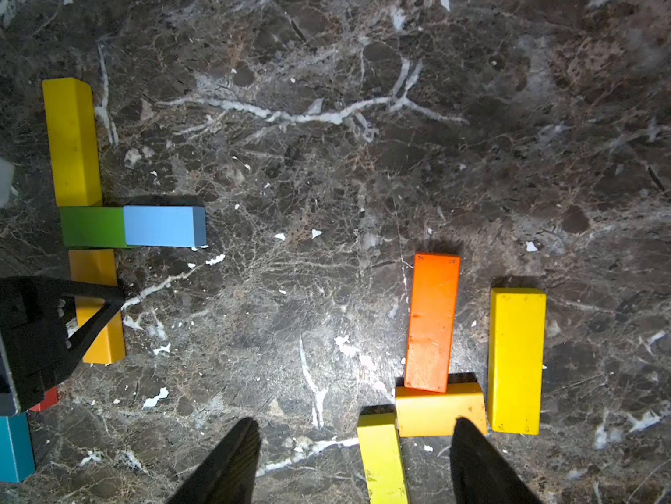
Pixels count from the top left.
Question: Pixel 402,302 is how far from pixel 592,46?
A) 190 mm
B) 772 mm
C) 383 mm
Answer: A

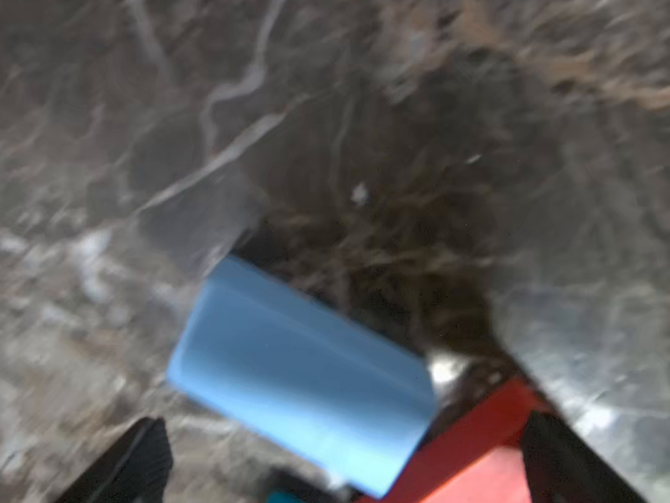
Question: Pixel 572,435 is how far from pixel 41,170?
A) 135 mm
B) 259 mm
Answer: A

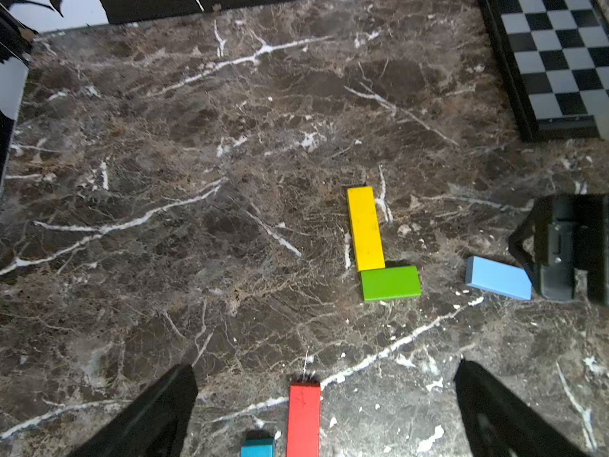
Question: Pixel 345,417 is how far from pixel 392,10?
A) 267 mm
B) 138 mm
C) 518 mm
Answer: C

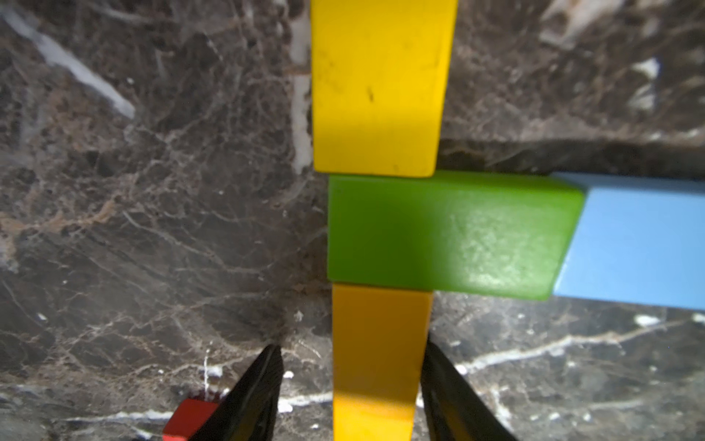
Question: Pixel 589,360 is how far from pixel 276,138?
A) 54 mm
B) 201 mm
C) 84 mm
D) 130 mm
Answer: D

